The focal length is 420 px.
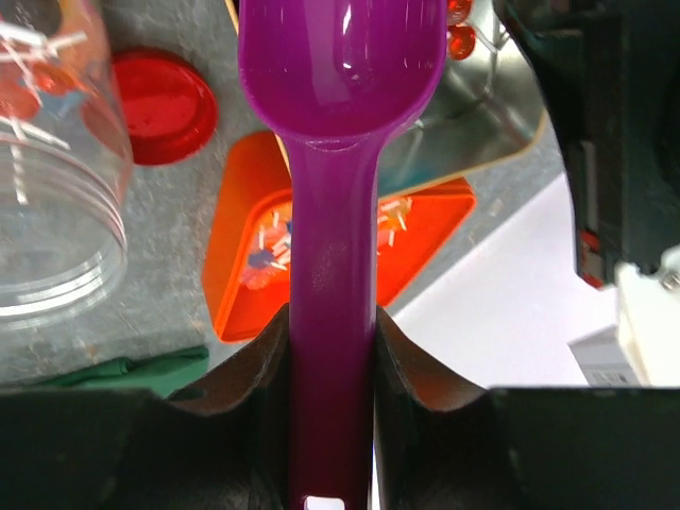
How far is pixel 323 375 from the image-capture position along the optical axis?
0.338 feet

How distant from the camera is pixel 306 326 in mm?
105

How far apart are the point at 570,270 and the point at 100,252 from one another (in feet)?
1.648

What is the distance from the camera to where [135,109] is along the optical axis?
21.4 cm

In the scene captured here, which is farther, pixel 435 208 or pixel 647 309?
pixel 435 208

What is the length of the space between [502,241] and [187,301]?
39.6cm

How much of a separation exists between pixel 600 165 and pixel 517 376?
0.484 meters

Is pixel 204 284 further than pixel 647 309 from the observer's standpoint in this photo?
Yes

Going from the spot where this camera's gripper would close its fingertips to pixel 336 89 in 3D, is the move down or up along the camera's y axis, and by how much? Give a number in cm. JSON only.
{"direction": "up", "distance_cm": 6.3}

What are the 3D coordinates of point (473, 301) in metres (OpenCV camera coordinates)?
(0.189, 0.063, 0.581)

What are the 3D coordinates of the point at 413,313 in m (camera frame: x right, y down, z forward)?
(0.119, 0.092, 0.657)

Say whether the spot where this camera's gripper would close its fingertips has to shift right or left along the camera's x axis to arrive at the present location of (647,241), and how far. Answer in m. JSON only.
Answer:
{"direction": "right", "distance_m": 0.089}

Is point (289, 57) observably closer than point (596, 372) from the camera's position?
Yes

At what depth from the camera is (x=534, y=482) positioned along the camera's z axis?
0.100ft

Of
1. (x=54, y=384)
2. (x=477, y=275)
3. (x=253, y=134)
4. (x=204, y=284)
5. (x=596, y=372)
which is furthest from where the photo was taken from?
(x=477, y=275)

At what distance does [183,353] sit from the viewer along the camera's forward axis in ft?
1.546

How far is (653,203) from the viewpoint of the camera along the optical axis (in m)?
0.110

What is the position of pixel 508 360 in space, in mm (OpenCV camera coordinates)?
(223, 137, 542)

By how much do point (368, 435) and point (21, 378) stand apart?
0.428 meters

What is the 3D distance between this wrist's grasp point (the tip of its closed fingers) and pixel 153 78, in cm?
15.1

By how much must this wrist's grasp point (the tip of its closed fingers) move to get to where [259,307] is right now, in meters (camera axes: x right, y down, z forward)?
(-0.072, 0.028, 0.245)

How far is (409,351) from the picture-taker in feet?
0.326

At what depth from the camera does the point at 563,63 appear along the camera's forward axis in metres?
0.147

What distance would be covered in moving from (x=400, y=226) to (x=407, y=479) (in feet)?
1.151

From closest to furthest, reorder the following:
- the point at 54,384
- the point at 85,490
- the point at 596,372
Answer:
the point at 85,490
the point at 596,372
the point at 54,384

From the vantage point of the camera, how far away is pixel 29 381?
0.403 meters

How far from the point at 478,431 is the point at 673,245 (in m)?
0.114
